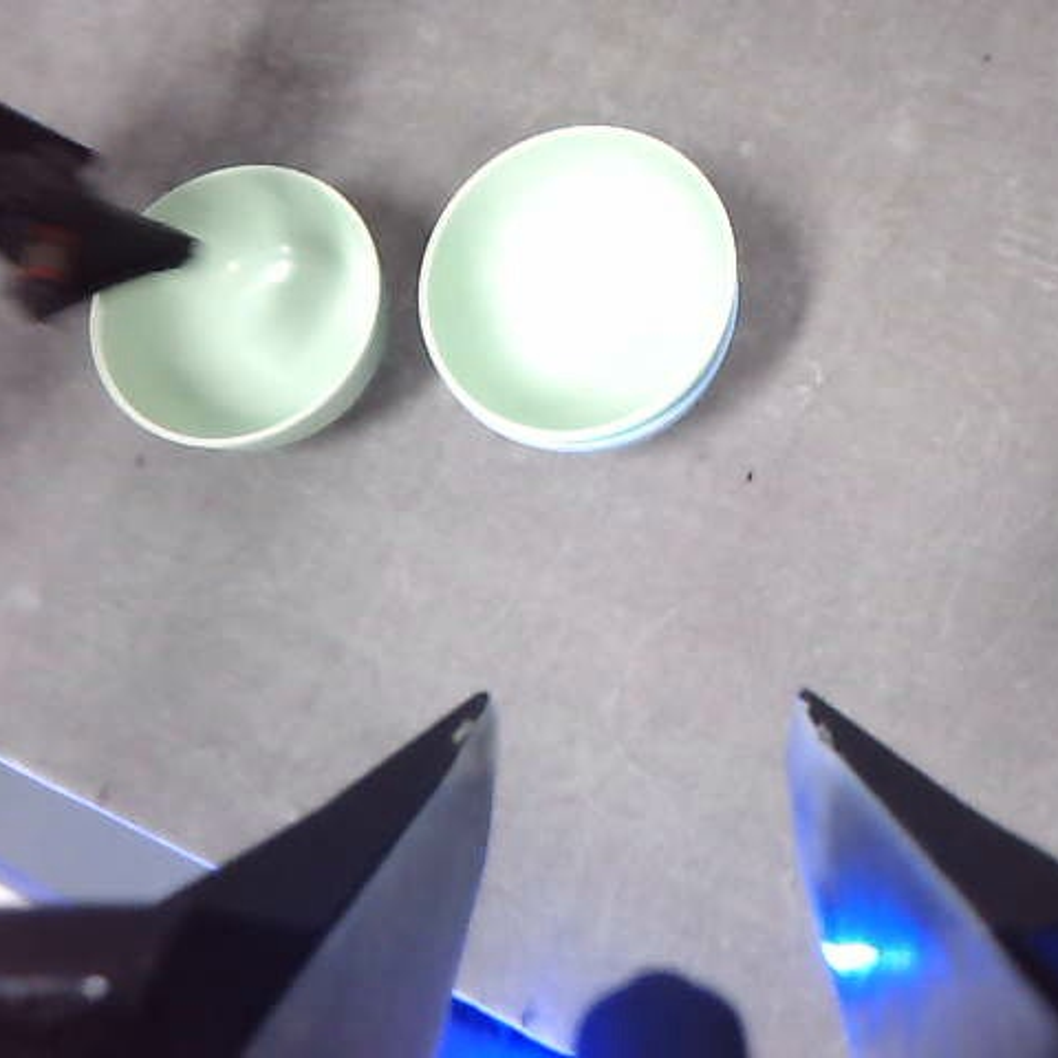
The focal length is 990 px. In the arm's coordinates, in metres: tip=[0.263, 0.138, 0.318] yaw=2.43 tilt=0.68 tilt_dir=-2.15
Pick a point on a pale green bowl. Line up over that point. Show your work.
Pale green bowl: pixel (243, 347)
Where the gripper would land: (710, 798)
Offset right in the image ≈ -0.229 m
Offset up in the image ≈ 0.213 m
Image right, in the arm's axes = (cos(yaw), sin(yaw)) = (cos(2.43), sin(2.43)) = (-0.757, 0.653)
Image up, in the arm's axes = (-sin(yaw), cos(yaw)) = (-0.653, -0.757)
Move = offset right * image right + offset up * image up = -0.229 * (-0.757, 0.653) + 0.213 * (-0.653, -0.757) = (0.034, -0.311) m
Goal = tip + move = (0.263, 0.138) + (0.034, -0.311) = (0.297, -0.173) m
Length of the move = sqrt(0.034^2 + (-0.311)^2) = 0.313 m
Lined up already (within 0.02 m)? 0.313 >= 0.02, so no
